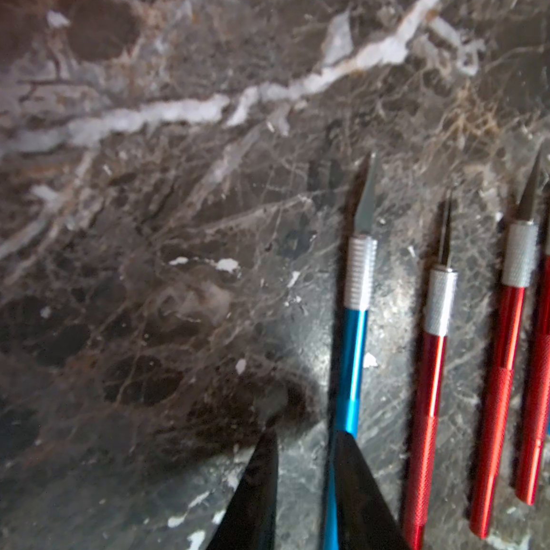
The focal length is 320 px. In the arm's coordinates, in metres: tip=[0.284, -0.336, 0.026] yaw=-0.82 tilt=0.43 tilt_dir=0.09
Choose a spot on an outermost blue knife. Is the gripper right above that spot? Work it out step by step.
Outermost blue knife: pixel (355, 337)
Where the gripper would land: (295, 427)
Gap right in the image ≈ 0.018 m
Gap up in the image ≈ 0.030 m
Image right, in the arm's axes = (cos(yaw), sin(yaw)) = (cos(-0.82), sin(-0.82)) = (0.682, -0.731)
Image up, in the arm's axes = (-sin(yaw), cos(yaw)) = (0.731, 0.682)
Move = gap right · image right + gap up · image up = 0.018 · (0.682, -0.731) + 0.030 · (0.731, 0.682) = (0.034, 0.007) m
Target = tip + move = (0.284, -0.336) + (0.034, 0.007) = (0.318, -0.329) m
Distance to move = √(0.034² + 0.007²) = 0.035 m
Lined up (within 0.02 m)? 0.035 ≥ 0.02, so no
